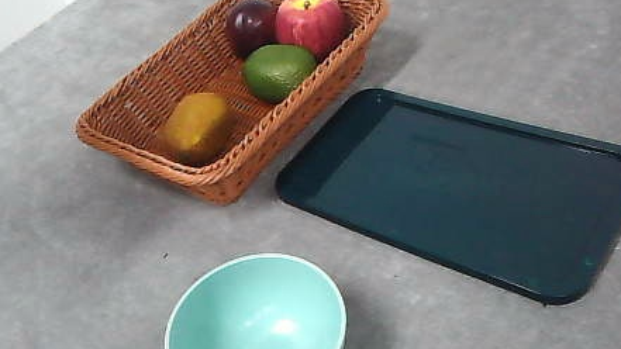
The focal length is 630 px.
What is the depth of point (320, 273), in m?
0.424
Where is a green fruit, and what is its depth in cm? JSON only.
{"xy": [276, 71], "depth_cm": 59.9}
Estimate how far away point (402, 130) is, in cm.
58.1
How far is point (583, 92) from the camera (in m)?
0.564
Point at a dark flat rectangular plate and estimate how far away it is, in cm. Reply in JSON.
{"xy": [463, 192], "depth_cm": 51.4}
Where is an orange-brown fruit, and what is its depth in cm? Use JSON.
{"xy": [196, 123], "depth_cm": 57.6}
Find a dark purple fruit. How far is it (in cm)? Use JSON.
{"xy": [252, 26], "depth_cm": 64.7}
